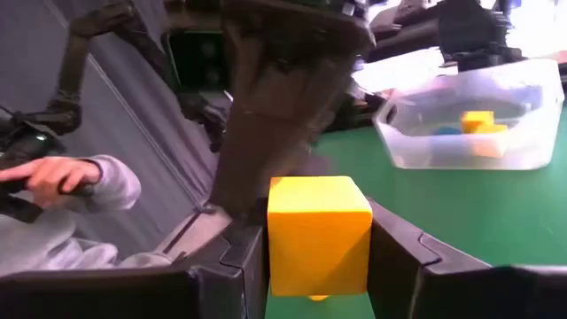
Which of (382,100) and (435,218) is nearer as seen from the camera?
(435,218)

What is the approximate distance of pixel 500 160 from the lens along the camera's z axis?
33.8cm

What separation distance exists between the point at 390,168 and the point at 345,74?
1.164 ft

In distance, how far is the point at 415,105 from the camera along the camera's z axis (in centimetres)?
49.3

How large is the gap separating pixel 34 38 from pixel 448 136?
216.0 centimetres

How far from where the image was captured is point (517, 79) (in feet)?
1.291

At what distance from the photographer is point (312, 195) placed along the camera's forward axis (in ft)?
0.298

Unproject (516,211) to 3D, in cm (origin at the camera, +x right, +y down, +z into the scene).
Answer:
(23.2, 5.1, 29.3)

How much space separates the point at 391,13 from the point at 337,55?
0.994 m

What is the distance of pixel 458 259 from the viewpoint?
2.41 inches

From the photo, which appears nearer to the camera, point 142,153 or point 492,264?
point 492,264

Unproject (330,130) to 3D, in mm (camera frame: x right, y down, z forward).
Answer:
(88, -67, 621)

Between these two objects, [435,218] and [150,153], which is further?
[150,153]

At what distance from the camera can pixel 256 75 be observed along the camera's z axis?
10.9 centimetres

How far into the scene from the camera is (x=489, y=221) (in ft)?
0.972

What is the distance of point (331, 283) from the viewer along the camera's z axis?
0.284 ft

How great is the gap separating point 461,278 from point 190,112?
0.762 meters

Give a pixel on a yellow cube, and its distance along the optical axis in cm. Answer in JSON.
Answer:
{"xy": [320, 232], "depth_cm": 8.2}
